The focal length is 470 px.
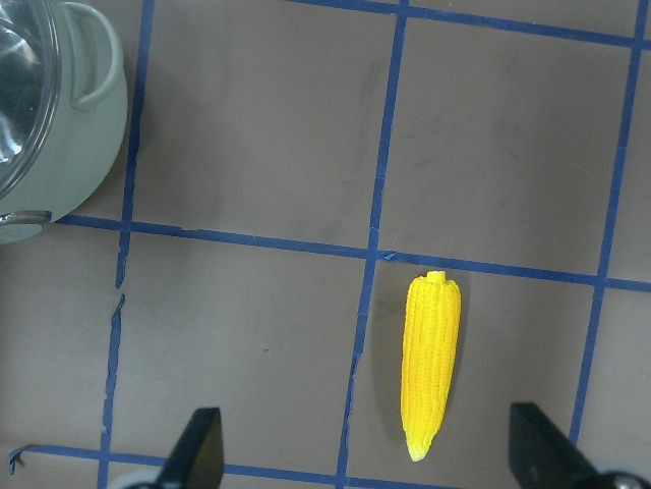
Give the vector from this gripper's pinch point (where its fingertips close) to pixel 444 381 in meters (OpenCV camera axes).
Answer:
(0.098, 0.069, 0.282)

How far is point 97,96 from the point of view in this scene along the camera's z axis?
0.34 meters

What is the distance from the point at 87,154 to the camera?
0.39 metres

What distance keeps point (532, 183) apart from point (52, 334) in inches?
19.66

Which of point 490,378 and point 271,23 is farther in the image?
point 490,378

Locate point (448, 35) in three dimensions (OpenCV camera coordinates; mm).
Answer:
(117, -203, 454)

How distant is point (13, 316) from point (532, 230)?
522 mm

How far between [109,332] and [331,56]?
0.35 metres

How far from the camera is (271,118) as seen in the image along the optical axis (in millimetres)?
457

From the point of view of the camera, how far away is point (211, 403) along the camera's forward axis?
0.48m

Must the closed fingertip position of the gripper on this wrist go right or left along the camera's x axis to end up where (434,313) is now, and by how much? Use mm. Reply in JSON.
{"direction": "right", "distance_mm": 87}

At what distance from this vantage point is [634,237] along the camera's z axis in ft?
1.55

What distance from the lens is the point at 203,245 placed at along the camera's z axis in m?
0.47

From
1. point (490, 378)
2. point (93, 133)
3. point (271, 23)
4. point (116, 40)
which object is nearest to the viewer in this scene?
point (116, 40)

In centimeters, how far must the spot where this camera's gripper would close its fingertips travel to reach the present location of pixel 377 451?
36.3

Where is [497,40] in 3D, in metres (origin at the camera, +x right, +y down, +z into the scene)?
(0.165, -0.199, 0.455)

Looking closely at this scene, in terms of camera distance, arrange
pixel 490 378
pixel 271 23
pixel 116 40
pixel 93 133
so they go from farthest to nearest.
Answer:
pixel 490 378, pixel 271 23, pixel 93 133, pixel 116 40

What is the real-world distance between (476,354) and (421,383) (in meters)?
0.08

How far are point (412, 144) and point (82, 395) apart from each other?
413mm

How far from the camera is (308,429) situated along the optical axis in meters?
0.48

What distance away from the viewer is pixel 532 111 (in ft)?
1.51

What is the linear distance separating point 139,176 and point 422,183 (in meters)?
0.28

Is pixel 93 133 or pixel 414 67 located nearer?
pixel 93 133

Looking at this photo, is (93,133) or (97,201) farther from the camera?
(97,201)

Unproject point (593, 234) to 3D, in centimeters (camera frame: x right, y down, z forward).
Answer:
(26.8, -1.1, 47.3)

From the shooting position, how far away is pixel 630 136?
0.47 meters

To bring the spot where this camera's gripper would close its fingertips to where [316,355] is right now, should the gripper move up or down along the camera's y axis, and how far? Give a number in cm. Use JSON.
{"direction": "down", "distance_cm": 5.2}
